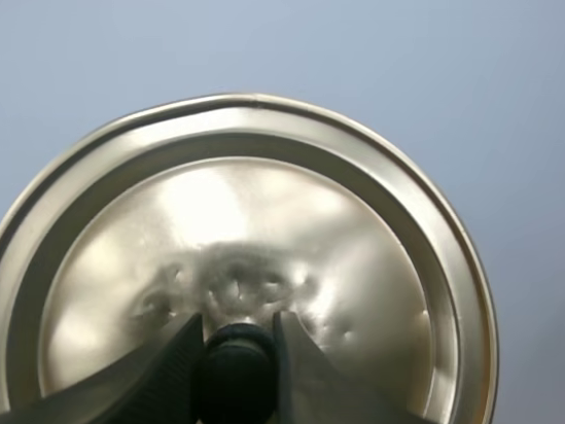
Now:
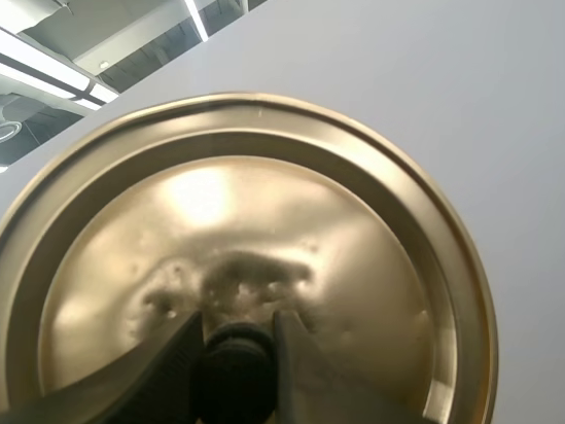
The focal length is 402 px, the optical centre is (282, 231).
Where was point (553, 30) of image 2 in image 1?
out of view
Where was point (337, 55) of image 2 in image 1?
out of view
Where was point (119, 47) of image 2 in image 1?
out of view
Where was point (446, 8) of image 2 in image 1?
out of view
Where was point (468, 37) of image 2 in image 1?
out of view
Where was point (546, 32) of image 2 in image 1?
out of view
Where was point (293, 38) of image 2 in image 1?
out of view
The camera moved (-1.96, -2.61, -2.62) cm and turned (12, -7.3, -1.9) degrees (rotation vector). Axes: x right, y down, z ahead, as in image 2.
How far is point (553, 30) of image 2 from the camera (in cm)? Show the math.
In image 1: out of view, so can't triangulate
Depth ≈ 36.6 cm
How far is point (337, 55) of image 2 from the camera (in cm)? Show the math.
In image 1: out of view, so can't triangulate
Depth ≈ 38.3 cm
